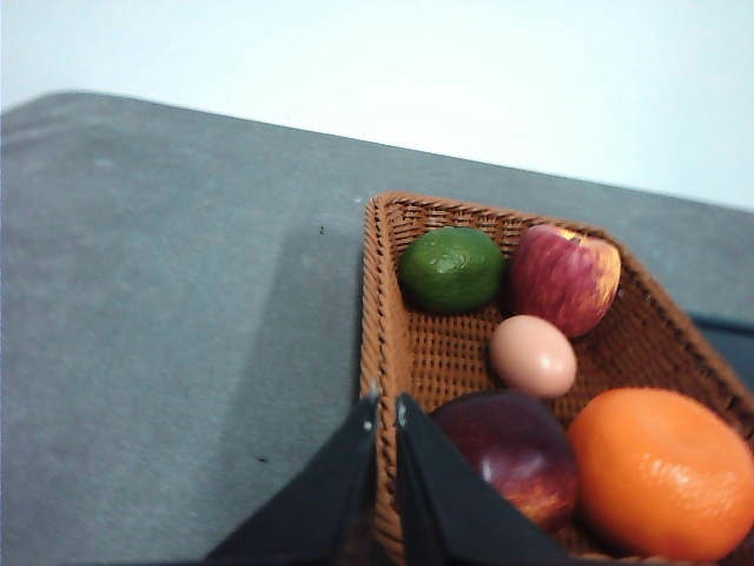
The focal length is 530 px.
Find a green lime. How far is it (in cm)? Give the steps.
Pixel: (451, 268)
Opposite edges: (451, 226), (451, 314)
Apparent span = 314 − 226 = 88 px
True span ≈ 5.8 cm
Distance = focal length × true span / apparent span = 530 × 5.8 / 88 = 34.9 cm
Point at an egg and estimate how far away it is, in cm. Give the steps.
Pixel: (533, 354)
Opposite edges: (490, 340), (576, 371)
Apparent span = √((576 − 490)² + (371 − 340)²) = 91 px
True span ≈ 5.0 cm
Distance = focal length × true span / apparent span = 530 × 5.0 / 91 = 29.1 cm
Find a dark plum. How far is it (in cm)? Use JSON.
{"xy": [511, 452], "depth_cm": 19.7}
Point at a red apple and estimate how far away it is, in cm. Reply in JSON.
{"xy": [563, 277], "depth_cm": 33.6}
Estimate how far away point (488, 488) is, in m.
0.09
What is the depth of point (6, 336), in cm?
29.2
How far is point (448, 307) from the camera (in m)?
0.35
